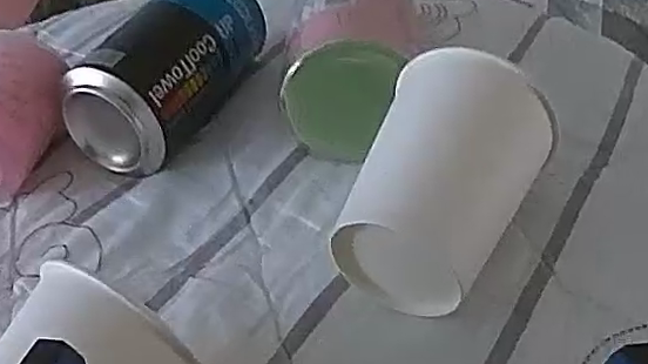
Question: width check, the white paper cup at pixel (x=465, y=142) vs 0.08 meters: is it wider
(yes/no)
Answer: no

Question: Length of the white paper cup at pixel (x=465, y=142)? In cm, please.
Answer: 10 centimeters

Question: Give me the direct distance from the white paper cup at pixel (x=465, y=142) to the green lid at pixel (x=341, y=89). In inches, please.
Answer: 3 inches

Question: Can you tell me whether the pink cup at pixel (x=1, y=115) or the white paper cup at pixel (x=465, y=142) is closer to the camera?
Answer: the white paper cup

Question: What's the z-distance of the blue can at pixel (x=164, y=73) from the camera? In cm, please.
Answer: 32 centimeters

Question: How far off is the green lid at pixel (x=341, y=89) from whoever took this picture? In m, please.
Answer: 0.32 meters

